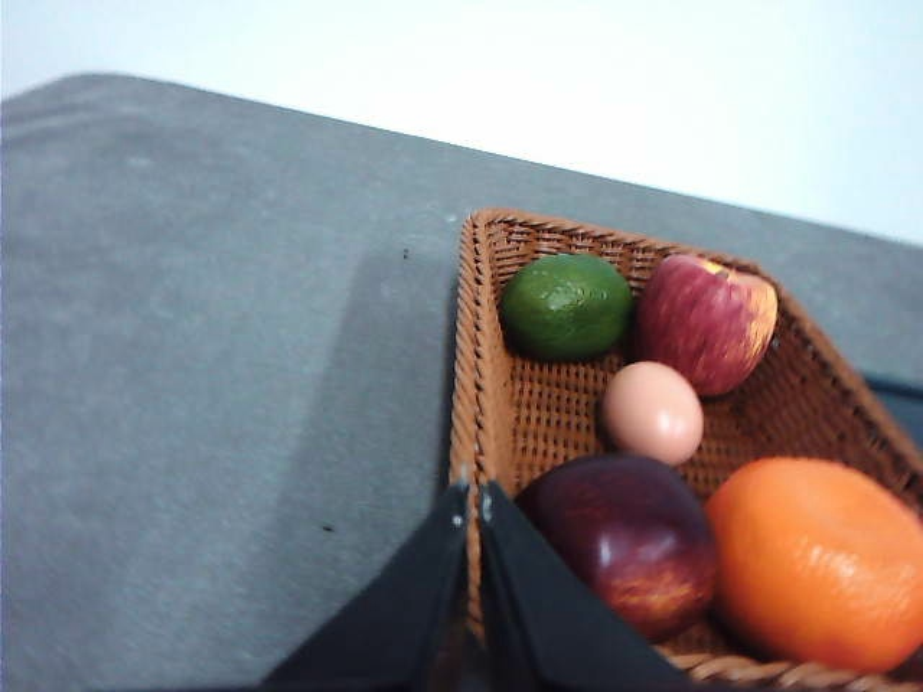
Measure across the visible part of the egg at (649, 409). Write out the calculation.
Actual size ≈ 4.6 cm
Edges: (604, 395), (703, 426)
Apparent size = √((703 − 604)² + (426 − 395)²) = 104 px
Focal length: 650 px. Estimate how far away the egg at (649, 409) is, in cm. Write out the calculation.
Distance = focal length × actual size / apparent size = 650 × 4.6 / 104 = 28.7 cm
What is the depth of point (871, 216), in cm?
75.1
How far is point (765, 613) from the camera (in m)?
0.208
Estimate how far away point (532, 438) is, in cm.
30.5
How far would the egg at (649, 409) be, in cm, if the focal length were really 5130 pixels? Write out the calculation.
Distance = focal length × actual size / apparent size = 5130 × 4.6 / 104 = 226.9 cm
